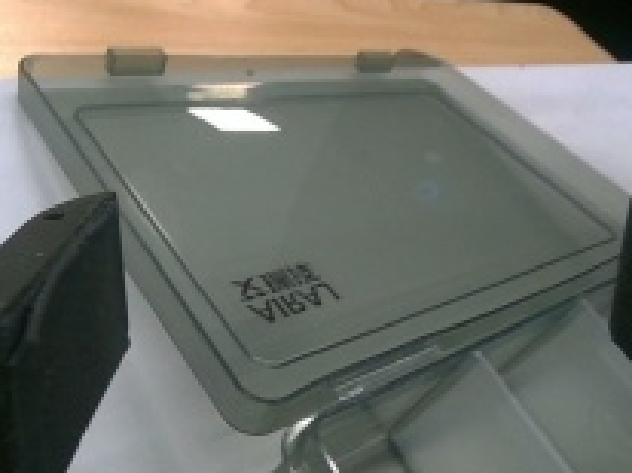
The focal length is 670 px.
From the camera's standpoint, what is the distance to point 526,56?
46.0 centimetres

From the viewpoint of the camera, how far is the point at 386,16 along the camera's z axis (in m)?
0.412

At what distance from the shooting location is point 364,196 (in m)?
0.237

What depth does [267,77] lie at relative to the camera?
262 millimetres

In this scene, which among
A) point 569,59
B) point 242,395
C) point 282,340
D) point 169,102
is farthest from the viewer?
point 569,59

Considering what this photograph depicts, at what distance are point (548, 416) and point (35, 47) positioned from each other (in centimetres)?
22.3

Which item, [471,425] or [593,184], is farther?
[593,184]

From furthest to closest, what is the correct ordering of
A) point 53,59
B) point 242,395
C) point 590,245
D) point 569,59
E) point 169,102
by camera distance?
point 569,59
point 590,245
point 169,102
point 53,59
point 242,395

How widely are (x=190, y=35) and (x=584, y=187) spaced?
189mm

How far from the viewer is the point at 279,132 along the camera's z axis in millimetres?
243

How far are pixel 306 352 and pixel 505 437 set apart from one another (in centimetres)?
4.7

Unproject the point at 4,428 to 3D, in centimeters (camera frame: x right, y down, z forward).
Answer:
(-3.0, 1.9, 6.4)

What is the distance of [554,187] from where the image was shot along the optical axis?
0.283 meters

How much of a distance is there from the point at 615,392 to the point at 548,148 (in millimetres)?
139

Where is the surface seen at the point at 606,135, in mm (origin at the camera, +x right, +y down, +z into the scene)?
(163, -57, 374)

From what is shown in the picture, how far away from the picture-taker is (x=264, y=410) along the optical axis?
0.130m

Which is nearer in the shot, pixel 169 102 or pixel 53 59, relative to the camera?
pixel 53 59

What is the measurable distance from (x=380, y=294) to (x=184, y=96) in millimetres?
100

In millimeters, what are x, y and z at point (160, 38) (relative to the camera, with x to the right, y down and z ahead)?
(-70, -89, 295)

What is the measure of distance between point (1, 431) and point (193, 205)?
0.438 feet

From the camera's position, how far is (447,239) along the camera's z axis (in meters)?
0.237

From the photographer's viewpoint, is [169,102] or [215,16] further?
[215,16]

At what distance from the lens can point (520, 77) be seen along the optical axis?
0.380 meters
